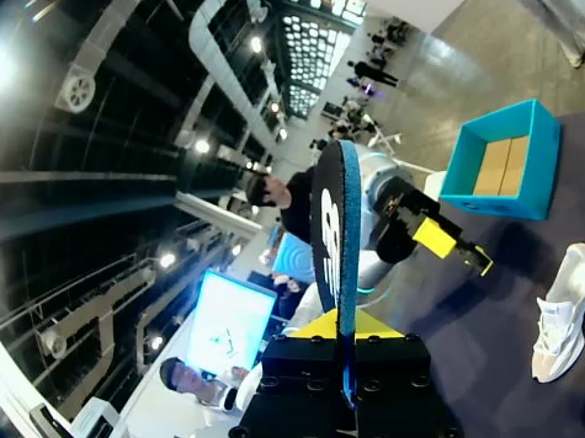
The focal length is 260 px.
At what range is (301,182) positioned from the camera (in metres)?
1.501

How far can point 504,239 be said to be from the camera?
1.803 ft

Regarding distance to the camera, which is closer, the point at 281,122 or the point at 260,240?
the point at 260,240

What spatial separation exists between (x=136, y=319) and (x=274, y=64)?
26.188ft

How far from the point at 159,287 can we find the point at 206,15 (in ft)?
20.863

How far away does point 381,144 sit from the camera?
14.899 ft

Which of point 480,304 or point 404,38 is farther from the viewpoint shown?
point 404,38

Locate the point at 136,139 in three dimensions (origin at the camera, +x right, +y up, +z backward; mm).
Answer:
(-3073, 1444, -4152)

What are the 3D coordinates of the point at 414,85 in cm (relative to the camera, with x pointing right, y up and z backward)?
(236.0, 276.4, -434.8)

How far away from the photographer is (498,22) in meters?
1.795

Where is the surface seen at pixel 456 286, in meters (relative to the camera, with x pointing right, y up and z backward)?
(0.519, -0.225, -0.697)

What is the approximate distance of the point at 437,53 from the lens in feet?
11.867

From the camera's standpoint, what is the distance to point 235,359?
217.9 cm

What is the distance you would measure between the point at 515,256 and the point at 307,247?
302.1 centimetres

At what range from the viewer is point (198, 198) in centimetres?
656.0

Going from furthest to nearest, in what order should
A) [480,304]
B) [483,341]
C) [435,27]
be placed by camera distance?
[435,27] → [480,304] → [483,341]

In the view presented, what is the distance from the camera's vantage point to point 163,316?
6.201 metres

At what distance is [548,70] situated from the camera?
1023 mm

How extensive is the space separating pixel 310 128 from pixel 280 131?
1.026 metres

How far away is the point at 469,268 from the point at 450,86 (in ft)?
11.135

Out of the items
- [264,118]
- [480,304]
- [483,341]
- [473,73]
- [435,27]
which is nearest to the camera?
[483,341]

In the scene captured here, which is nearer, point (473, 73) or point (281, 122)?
point (473, 73)

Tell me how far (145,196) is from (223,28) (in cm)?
406.0
